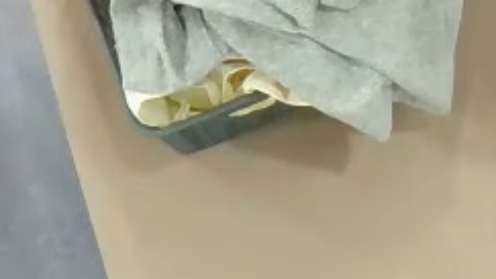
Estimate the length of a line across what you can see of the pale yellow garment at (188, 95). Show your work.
Physical size: about 10.7 cm
Edges: (129, 105), (274, 81)
Apparent size = sqrt((274 - 129)^2 + (105 - 81)^2) = 147 px
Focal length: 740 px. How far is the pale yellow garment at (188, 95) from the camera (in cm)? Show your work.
Distance from the camera = focal length * physical size / apparent size = 740 * 10.7 / 147 = 53.9 cm
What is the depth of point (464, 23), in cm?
66.6
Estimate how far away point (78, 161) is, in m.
0.687
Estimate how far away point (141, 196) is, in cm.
67.3
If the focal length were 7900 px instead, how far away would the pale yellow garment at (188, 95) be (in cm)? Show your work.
Distance from the camera = focal length * physical size / apparent size = 7900 * 10.7 / 147 = 575.0 cm
